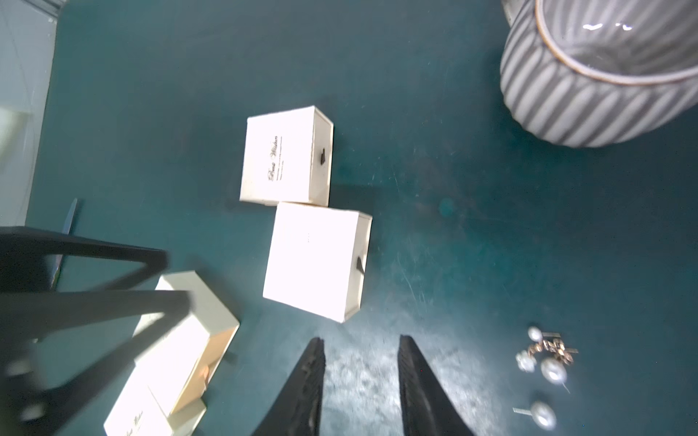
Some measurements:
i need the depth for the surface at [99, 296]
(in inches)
4.7
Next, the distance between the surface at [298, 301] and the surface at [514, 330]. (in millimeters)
165
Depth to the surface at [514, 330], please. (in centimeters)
18.0
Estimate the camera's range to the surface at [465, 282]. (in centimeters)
19.4
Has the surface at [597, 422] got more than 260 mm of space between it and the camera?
no
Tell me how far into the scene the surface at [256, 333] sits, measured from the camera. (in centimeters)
25.6
